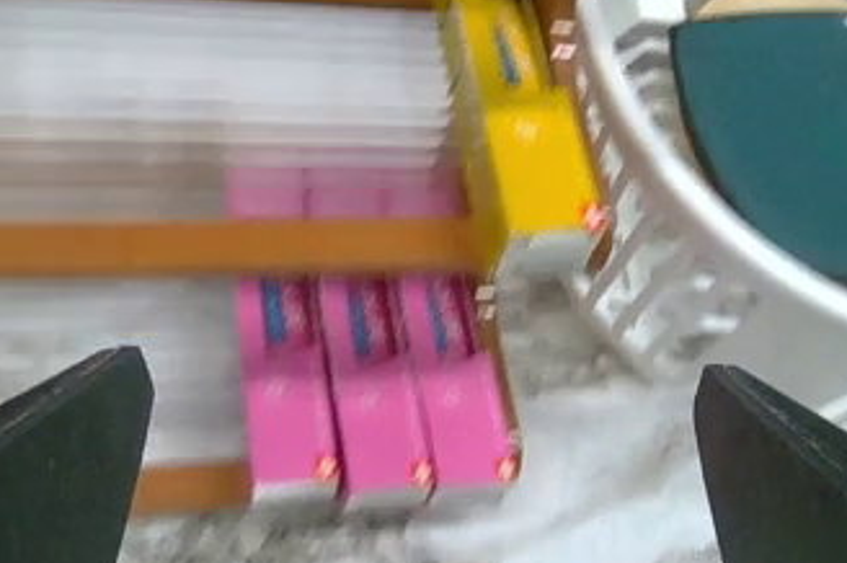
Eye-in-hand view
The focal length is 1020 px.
The camera is separated from the pink carton at (295, 471) by 16.3 inches.
The side offset from the fingertips to the pink carton at (295, 471) works out to 2.3 inches to the left.
